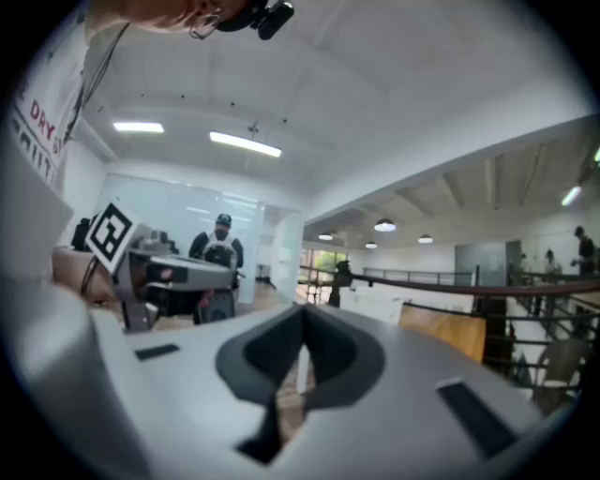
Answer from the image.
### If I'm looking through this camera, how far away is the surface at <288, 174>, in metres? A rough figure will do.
~3.76 metres.

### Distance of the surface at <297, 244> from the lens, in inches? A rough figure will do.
~142 inches.

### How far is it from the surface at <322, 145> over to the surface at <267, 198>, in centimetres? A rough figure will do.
~184 centimetres.

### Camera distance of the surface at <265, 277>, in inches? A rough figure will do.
~239 inches.

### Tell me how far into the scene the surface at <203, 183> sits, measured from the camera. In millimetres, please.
~2862 millimetres.

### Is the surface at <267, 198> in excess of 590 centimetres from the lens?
No.

